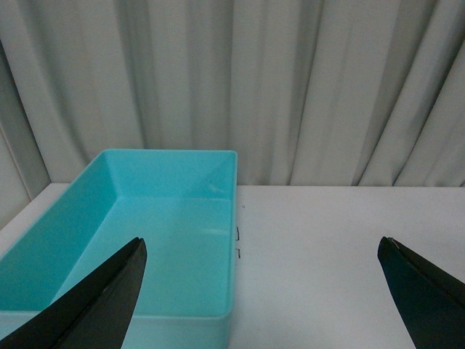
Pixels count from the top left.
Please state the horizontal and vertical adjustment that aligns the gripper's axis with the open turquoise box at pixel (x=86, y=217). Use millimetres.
238mm left and 212mm down
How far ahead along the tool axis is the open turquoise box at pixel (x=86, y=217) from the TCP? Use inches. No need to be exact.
~11in
